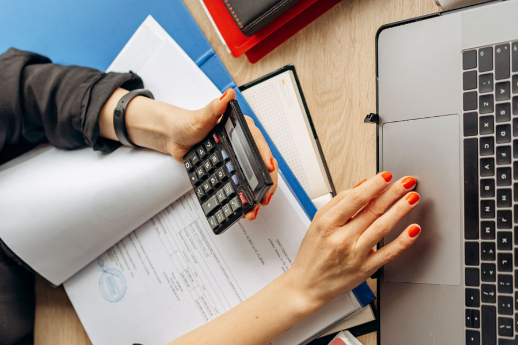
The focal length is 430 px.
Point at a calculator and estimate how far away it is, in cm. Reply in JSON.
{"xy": [227, 171], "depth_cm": 41.9}
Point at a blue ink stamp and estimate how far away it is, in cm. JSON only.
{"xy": [112, 285], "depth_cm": 50.2}
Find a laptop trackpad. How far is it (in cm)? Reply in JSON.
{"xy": [435, 194], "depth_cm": 38.7}
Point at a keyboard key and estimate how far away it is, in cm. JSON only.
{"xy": [501, 61], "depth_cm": 36.4}
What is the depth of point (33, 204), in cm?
47.4
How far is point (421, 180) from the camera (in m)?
0.396
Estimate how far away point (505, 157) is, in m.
0.360
